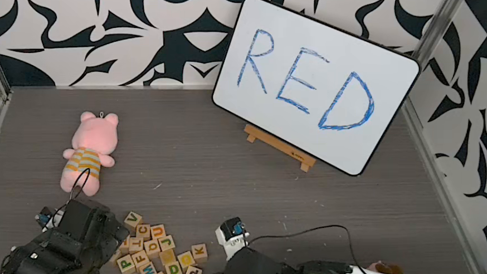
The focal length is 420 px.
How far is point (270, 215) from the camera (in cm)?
97.4
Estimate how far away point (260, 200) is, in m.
1.01
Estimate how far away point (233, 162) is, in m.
1.07
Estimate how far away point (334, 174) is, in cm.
100.6
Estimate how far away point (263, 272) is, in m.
0.57
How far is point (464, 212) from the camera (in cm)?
103.1
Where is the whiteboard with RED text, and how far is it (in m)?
(334, 94), 0.958 m
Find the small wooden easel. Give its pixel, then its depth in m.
(307, 160), 1.019 m
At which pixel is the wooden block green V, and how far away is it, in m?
(132, 219), 0.937 m
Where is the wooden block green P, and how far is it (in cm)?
(126, 264), 87.4 cm
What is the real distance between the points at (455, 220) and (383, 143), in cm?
30.0
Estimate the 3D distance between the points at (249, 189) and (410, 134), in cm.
48.7
